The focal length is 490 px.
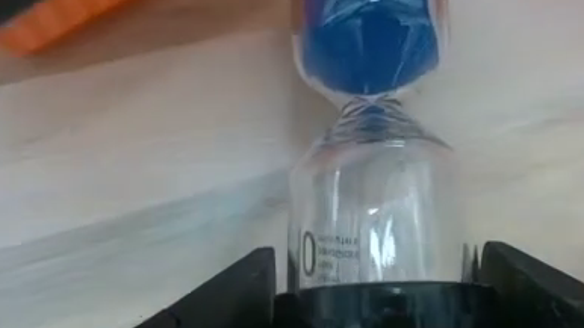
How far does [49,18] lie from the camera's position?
131mm

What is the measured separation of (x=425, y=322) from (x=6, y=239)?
10.5cm

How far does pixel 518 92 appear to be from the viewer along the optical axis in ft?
0.49

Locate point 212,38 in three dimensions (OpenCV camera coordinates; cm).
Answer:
(-2.3, -3.7, 14.8)

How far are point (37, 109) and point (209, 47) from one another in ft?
0.16

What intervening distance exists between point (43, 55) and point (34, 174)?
34 mm

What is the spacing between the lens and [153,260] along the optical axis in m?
0.13

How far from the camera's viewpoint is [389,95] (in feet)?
0.35

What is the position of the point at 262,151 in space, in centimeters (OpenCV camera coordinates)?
(-0.8, -0.3, 13.8)

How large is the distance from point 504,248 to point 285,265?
57 millimetres

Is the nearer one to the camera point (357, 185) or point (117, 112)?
point (357, 185)

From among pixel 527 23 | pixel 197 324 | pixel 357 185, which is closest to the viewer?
pixel 197 324

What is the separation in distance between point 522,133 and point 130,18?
4.78 inches

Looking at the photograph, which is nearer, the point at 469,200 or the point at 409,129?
the point at 409,129

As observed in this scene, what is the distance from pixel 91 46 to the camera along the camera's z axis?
0.475ft

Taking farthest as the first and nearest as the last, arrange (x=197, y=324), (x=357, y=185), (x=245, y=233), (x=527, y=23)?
(x=527, y=23) → (x=245, y=233) → (x=357, y=185) → (x=197, y=324)

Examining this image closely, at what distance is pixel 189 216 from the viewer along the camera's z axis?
13.2cm

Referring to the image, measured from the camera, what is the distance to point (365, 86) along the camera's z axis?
0.10 meters

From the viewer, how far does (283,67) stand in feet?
0.48

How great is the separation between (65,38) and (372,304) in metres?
0.12

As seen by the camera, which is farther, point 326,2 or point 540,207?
point 540,207

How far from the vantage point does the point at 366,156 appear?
9.4 cm

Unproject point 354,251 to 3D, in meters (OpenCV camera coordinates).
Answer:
(0.011, 0.016, 0.087)
